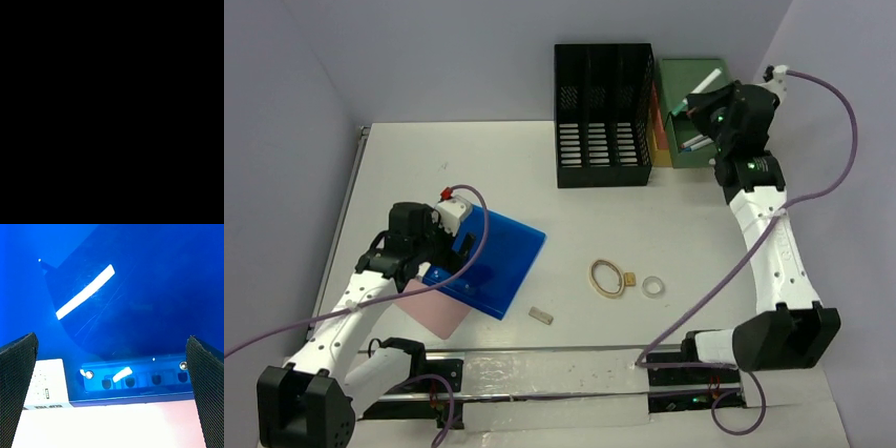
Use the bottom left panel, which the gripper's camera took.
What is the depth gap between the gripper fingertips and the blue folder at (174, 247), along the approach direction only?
10.7 cm.
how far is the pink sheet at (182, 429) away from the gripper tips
15.3 cm.
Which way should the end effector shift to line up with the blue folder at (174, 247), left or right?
Right.
